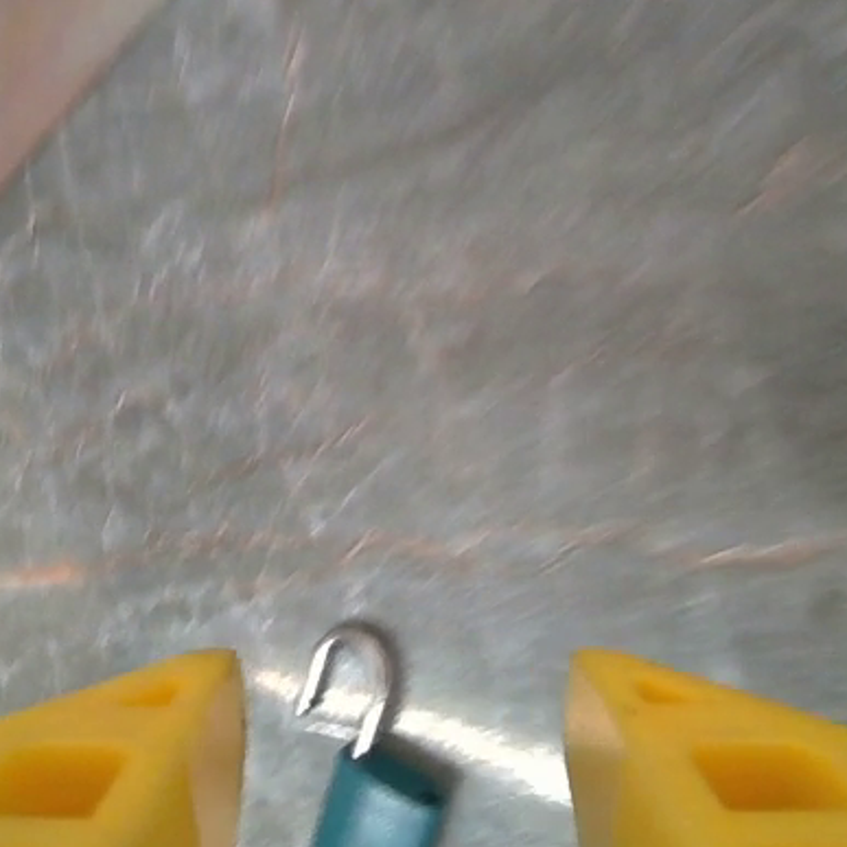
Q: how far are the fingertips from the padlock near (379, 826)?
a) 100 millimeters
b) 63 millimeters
a
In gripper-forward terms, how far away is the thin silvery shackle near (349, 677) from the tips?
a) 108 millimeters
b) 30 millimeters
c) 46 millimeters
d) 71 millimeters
d
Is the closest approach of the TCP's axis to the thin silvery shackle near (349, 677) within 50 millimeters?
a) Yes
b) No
b
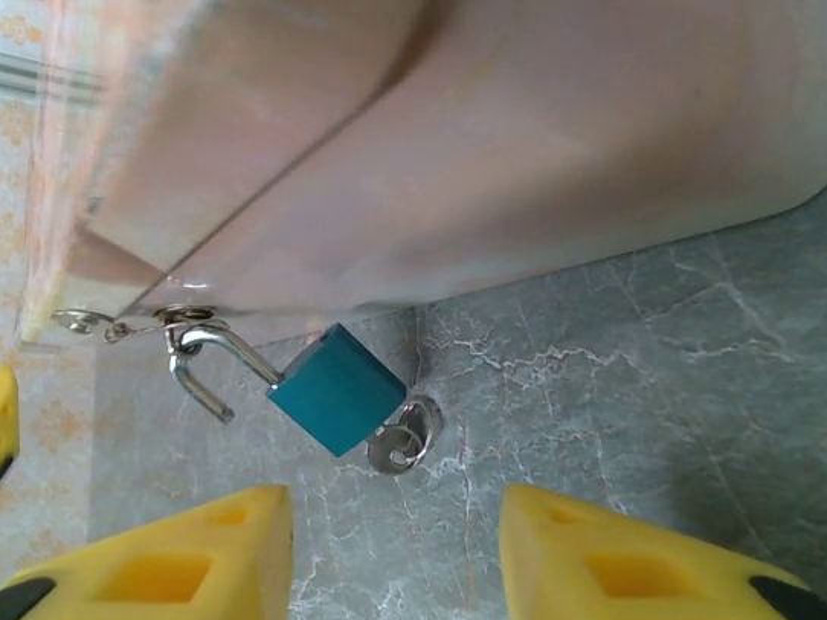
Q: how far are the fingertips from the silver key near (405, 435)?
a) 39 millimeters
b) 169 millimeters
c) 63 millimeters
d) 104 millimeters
c
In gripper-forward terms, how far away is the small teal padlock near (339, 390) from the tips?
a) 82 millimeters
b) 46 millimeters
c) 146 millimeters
b
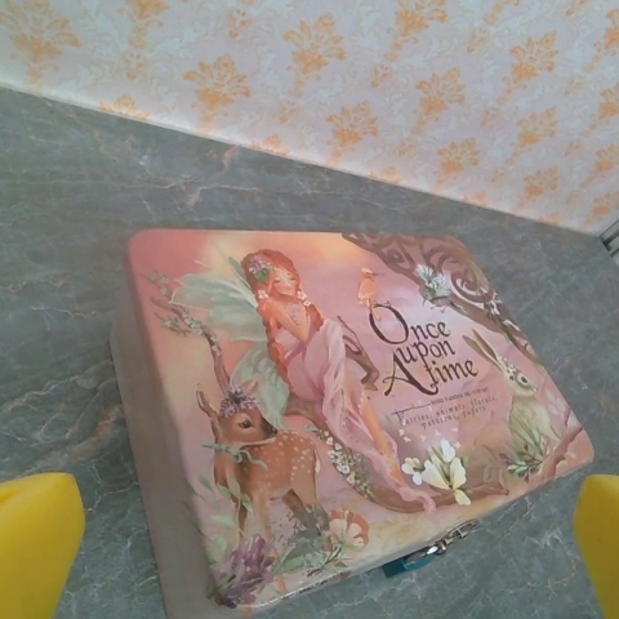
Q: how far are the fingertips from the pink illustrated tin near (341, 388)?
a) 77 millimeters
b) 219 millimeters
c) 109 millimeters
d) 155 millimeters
d
